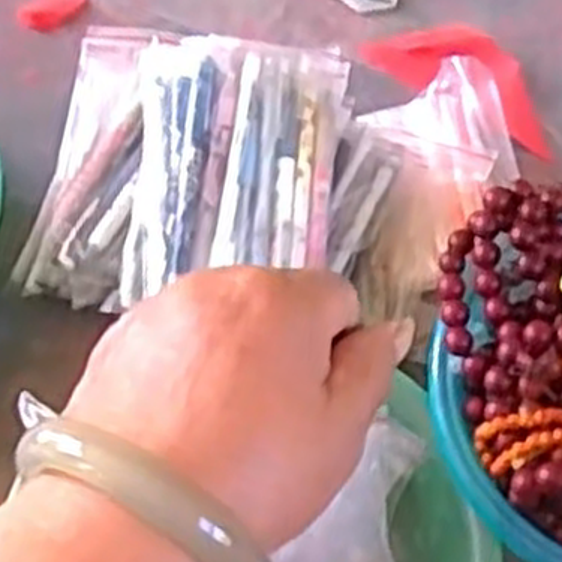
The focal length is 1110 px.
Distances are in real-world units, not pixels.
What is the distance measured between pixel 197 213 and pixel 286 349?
0.971ft

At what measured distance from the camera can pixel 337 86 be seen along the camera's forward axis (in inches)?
24.40

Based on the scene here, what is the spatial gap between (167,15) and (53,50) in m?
0.077

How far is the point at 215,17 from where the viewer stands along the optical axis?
748 millimetres

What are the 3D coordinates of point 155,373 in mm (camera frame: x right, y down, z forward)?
(-32, 24, 292)

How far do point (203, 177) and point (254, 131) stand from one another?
1.57 inches

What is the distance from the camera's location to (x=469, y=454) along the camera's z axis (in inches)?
21.28

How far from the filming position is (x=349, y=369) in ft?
1.036

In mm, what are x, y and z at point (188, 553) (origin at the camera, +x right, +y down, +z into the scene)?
(-22, 66, 270)

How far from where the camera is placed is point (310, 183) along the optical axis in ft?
1.965

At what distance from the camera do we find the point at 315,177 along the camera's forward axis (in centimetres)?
60.0

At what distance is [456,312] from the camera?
22.05 inches

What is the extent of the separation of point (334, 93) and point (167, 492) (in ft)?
1.267

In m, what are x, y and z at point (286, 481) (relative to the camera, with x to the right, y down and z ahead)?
(0.002, 0.051, 0.283)

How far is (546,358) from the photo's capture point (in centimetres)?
53.1

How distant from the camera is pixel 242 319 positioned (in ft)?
0.950

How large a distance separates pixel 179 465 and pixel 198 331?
37 millimetres
